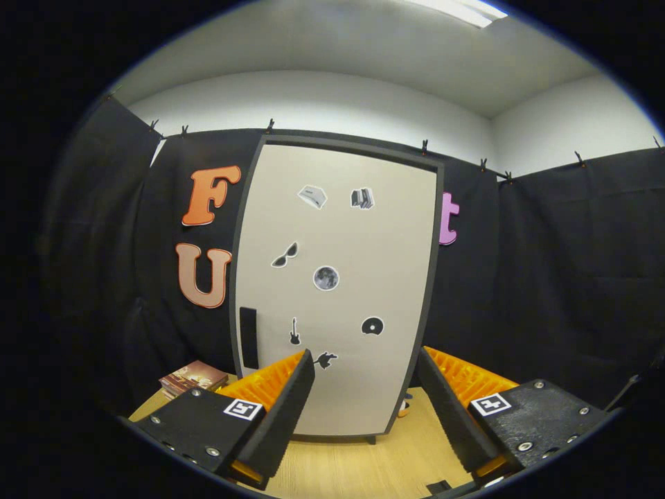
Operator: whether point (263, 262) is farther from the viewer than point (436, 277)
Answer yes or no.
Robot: No.
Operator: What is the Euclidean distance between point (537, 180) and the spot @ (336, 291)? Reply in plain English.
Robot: I get 1.064 meters.
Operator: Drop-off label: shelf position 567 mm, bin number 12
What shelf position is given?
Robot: The shelf position given is 567 mm.
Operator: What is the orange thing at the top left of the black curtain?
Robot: It is a decorative letter F.
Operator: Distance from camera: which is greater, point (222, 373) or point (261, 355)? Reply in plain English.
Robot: Point (222, 373) is the more distant one.
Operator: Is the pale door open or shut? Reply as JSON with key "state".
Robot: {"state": "shut"}
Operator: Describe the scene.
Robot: A pale panel with a dark frame stands in front of black curtains, decorated with black-and-white stickers. Colorful letters hang on either side, and a gripper with black and orange fingers reaches in from the bottom over a light wooden surface.
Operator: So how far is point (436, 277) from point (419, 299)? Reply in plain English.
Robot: About 0.657 meters, straight-line.
